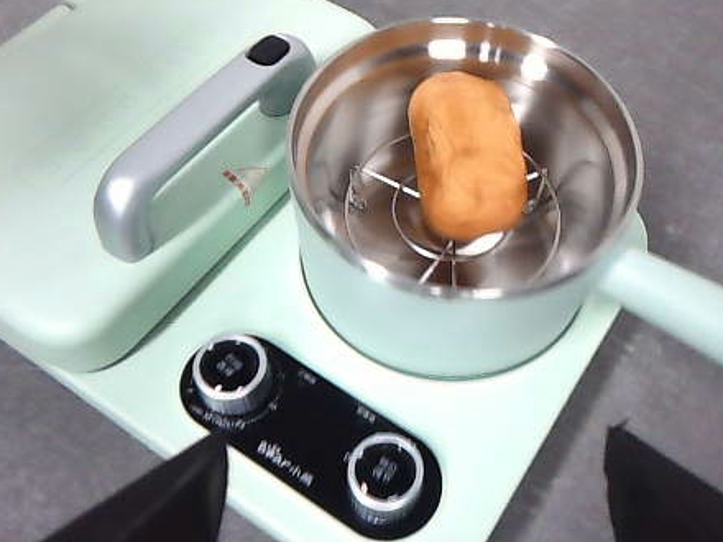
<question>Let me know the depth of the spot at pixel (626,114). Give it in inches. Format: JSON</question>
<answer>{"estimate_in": 13}</answer>
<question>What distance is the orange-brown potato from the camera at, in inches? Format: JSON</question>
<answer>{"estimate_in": 13}</answer>
